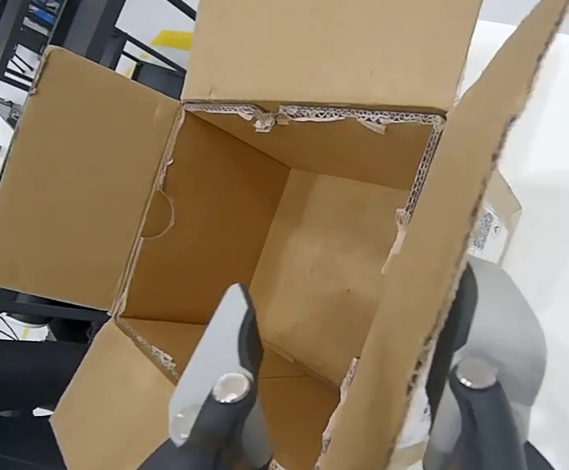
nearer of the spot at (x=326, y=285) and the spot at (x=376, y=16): the spot at (x=376, y=16)
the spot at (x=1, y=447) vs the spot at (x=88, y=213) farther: the spot at (x=1, y=447)
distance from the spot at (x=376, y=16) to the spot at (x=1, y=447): 36.1 inches
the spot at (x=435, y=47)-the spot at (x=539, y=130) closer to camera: the spot at (x=435, y=47)
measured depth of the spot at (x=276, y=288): 19.7 inches
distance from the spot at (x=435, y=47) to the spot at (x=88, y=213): 13.8 inches
